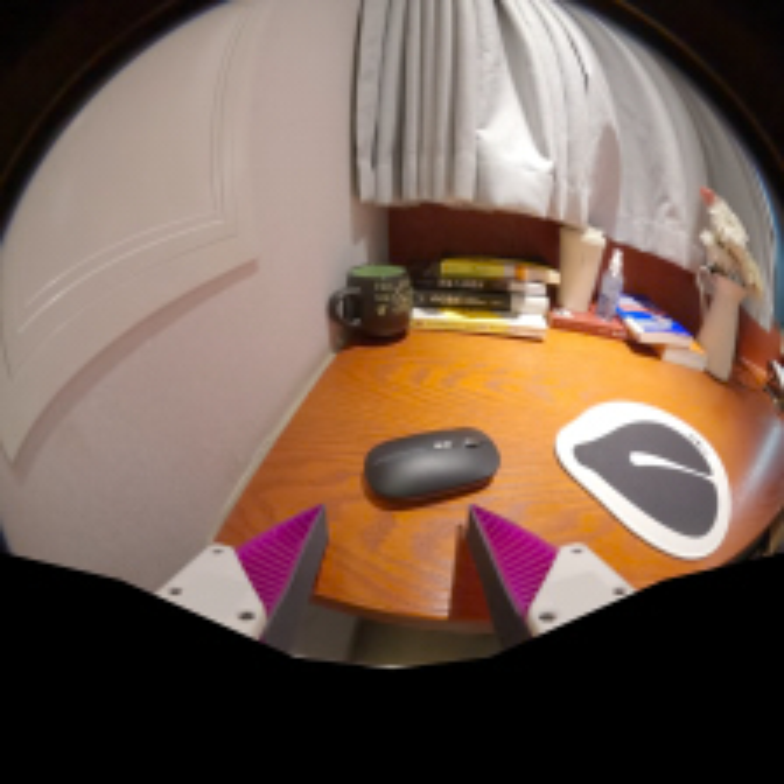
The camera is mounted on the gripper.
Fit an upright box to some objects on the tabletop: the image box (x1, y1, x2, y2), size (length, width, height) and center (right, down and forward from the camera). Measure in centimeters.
1. black computer mouse: [364, 427, 500, 500]; [10.0, 4.4, 3.1]; [3.1, 5.9, 22.6] cm

